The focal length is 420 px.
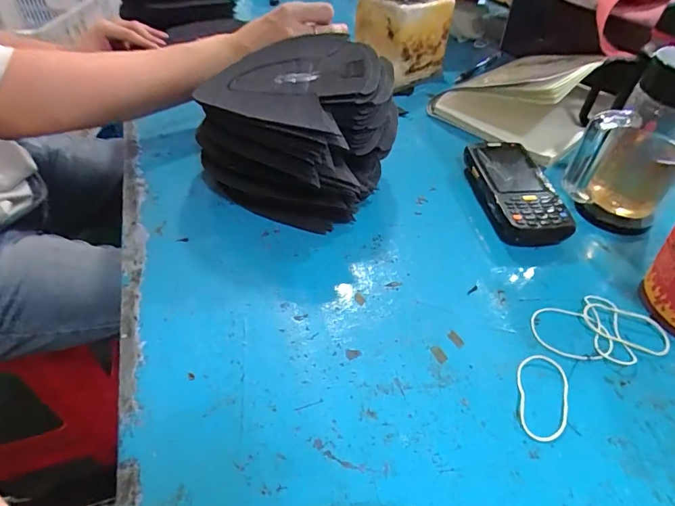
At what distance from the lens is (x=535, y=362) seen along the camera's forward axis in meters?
0.317

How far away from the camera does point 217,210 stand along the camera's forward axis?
1.403 ft

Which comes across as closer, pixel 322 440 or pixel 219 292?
pixel 322 440

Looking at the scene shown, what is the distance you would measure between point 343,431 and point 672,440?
0.222 m

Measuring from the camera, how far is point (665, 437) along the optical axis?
286mm

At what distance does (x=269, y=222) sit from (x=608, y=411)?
31.8 cm

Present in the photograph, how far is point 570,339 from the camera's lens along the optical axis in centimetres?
33.7

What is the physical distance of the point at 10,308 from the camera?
554 millimetres

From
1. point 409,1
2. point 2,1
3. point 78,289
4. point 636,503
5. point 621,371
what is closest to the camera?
point 636,503

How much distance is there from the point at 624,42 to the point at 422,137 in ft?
1.416

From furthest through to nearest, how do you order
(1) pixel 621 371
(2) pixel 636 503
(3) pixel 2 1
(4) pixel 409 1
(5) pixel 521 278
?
(3) pixel 2 1
(4) pixel 409 1
(5) pixel 521 278
(1) pixel 621 371
(2) pixel 636 503

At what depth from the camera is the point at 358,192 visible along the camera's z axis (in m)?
0.372

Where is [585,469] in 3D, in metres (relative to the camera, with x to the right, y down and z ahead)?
(0.157, 0.137, 0.267)

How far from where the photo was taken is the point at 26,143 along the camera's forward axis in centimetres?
72.0

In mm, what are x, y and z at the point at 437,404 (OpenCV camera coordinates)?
(70, 106, 295)

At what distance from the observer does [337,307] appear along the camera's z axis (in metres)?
0.351

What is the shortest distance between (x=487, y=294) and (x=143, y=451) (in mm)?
286

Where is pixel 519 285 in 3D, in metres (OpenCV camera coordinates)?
(0.161, 0.029, 0.376)

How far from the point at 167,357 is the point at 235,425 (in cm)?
7.7

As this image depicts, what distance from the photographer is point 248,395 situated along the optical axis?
0.963 feet

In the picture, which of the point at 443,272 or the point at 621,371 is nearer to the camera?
the point at 621,371

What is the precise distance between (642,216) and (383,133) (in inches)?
11.01

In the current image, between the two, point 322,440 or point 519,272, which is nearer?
point 322,440
